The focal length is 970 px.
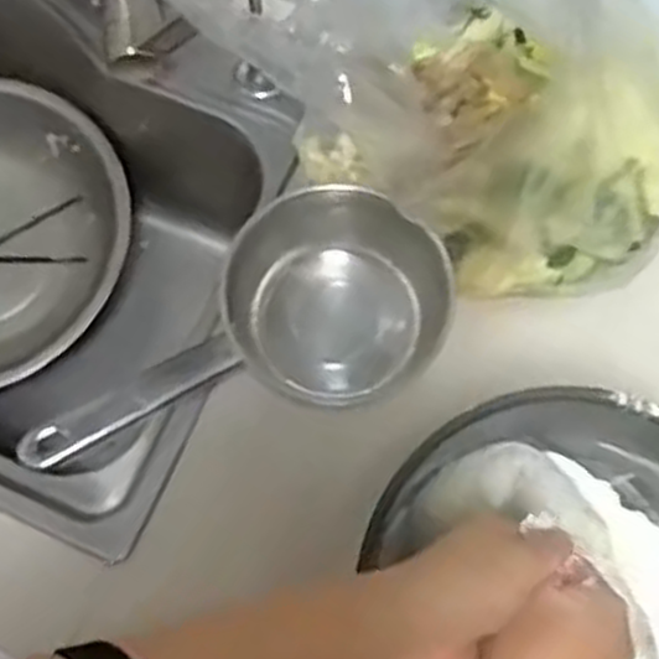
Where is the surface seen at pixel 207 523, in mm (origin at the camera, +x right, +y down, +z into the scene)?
(-94, 148, 740)

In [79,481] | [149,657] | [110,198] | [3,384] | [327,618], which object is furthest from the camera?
[110,198]

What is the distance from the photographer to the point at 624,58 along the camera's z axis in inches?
24.93

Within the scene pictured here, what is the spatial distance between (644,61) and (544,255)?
150 mm

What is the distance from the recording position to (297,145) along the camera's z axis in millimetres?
754

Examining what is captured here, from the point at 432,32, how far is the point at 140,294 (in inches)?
16.23

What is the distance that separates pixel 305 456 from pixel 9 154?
44.1cm

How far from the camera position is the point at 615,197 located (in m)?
0.663

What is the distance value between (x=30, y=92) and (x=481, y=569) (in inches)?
27.08

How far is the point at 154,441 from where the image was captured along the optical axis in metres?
0.687

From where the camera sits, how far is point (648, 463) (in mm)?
615

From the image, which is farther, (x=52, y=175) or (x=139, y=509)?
(x=52, y=175)

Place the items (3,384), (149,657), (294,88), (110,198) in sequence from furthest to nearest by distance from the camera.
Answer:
(110,198) > (3,384) > (294,88) > (149,657)

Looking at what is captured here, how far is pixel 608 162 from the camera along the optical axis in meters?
0.654

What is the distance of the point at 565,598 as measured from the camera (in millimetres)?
478

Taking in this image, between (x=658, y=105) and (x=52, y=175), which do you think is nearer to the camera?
(x=658, y=105)

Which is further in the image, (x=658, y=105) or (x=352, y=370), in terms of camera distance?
(x=352, y=370)

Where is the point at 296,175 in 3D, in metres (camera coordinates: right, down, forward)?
(-0.026, -0.121, 0.758)

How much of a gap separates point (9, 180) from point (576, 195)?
1.789 ft

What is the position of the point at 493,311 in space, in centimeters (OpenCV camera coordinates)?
(12.5, -1.4, 74.4)

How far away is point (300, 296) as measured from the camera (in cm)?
70.3

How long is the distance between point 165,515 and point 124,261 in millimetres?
276

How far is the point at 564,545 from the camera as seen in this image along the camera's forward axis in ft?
1.740
